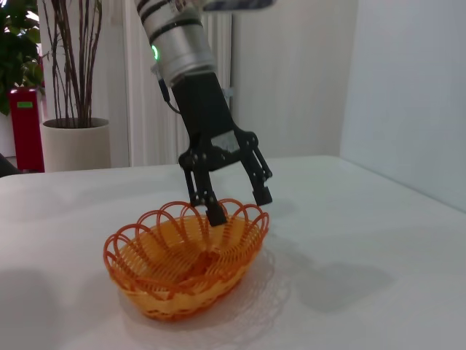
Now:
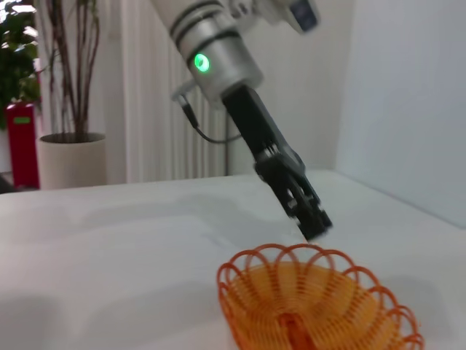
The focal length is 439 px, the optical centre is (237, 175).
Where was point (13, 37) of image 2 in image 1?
[14, 22]
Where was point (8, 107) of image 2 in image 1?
[11, 92]
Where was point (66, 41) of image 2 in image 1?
[68, 26]
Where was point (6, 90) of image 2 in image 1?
[9, 74]
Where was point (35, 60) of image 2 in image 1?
[37, 44]
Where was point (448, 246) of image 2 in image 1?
[449, 229]
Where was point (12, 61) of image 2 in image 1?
[14, 46]
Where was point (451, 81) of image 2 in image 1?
[455, 66]
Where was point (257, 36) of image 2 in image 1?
[260, 20]
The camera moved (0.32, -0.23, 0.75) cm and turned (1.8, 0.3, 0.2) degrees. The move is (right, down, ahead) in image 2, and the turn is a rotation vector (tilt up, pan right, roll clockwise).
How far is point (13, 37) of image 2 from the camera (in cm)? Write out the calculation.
In image 1: (14, 22)
Lens distortion: small
Corrected for the turn = (14, 22) rotated by (-1.8, -0.3, -0.2) degrees = (13, 38)
Shift in y = 38 − 37 = 1 px, too small to triangulate
Estimated depth ≈ 232.3 cm
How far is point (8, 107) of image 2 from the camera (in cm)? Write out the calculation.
In image 1: (11, 92)
Lens distortion: small
Corrected for the turn = (11, 92) rotated by (-1.8, -0.3, -0.2) degrees = (9, 107)
Shift in x = 9 − 8 = 1 px, too small to triangulate
Estimated depth ≈ 238.2 cm
